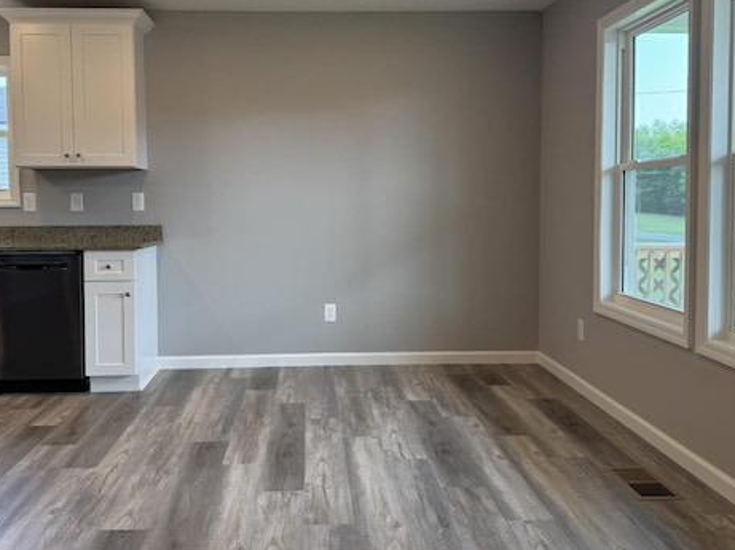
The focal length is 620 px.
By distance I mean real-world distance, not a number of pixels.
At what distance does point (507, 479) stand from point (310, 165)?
2.43 metres

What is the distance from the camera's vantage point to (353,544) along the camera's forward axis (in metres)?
2.12

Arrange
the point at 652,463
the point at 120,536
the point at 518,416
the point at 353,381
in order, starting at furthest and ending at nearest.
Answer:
the point at 353,381 → the point at 518,416 → the point at 652,463 → the point at 120,536

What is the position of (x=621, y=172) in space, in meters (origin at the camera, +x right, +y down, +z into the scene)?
(1.34, -0.55, 3.36)

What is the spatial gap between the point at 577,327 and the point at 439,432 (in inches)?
48.0

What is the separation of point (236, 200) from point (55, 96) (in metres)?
1.29

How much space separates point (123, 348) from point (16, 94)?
1.69m

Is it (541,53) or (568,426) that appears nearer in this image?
(568,426)

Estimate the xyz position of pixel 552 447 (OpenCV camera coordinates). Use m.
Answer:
(0.84, 0.78, 2.94)

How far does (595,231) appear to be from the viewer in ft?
11.6

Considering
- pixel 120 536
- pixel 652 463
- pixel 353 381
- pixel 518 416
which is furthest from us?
pixel 353 381

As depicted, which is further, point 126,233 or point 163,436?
point 126,233

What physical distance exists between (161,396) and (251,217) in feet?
4.26

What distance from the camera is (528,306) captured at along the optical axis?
444cm

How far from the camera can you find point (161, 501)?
2375mm

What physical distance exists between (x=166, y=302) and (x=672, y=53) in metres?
3.30

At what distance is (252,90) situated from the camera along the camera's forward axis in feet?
13.5

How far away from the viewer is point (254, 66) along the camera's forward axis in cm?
409

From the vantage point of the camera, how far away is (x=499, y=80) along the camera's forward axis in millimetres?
4245

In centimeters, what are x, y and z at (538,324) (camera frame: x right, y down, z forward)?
(118, 34, 445)

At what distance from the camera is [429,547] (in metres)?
2.10

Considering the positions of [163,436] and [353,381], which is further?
[353,381]

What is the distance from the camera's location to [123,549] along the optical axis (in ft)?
6.74
